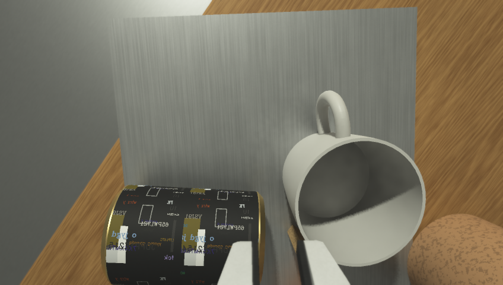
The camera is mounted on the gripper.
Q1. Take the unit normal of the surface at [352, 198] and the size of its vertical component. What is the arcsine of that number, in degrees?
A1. About 90 deg

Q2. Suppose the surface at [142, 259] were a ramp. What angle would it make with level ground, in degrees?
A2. About 2 deg

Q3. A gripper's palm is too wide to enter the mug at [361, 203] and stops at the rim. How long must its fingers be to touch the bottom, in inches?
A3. About 2.9 inches

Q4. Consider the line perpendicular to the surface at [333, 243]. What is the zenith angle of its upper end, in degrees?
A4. About 88 deg

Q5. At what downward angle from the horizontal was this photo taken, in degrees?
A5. About 82 deg

